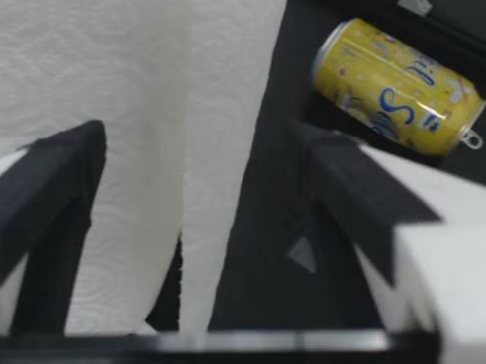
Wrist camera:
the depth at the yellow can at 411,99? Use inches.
Somewhere near 17.7 in.

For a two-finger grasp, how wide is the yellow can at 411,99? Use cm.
6.4 cm or so.

